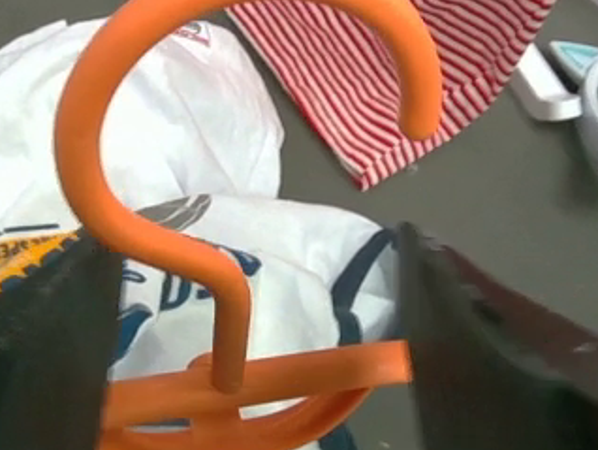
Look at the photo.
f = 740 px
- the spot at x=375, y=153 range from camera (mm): 504
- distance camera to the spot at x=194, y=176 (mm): 419
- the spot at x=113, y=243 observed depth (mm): 113
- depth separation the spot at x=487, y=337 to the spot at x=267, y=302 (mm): 285
